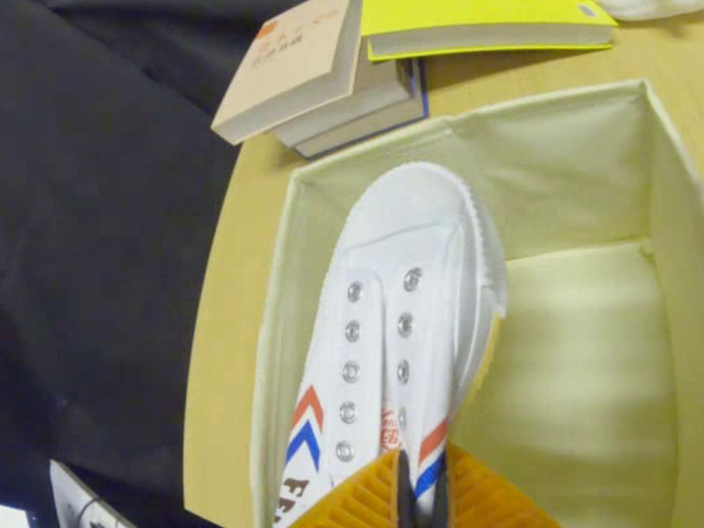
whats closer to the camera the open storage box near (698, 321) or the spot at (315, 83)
the open storage box near (698, 321)
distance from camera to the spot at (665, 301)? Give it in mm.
220 mm
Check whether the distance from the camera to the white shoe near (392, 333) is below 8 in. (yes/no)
yes
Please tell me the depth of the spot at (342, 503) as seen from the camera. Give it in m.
0.095 m
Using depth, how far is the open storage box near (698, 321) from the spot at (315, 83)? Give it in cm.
37.5 cm
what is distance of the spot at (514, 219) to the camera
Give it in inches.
9.6 in
